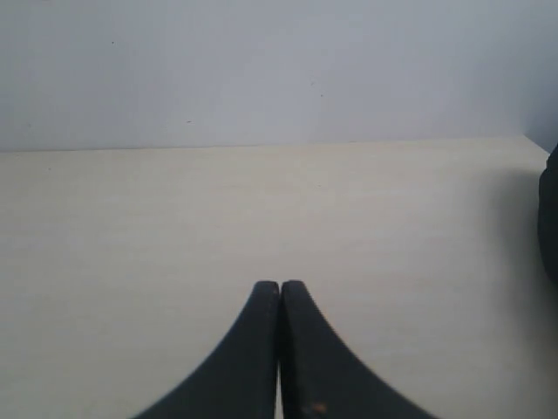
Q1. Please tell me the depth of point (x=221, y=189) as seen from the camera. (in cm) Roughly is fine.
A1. 57 cm

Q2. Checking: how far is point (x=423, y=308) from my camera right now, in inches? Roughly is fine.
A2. 15 in

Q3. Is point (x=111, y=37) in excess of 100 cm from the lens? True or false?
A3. False

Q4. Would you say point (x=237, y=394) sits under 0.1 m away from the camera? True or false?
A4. True

